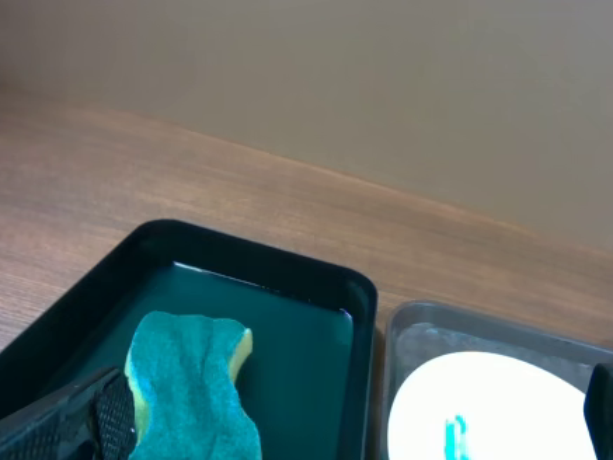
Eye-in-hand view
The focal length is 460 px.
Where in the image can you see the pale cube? no pale cube in view
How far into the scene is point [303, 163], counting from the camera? 61.8 cm
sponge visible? yes
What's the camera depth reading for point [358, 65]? 54.0 cm
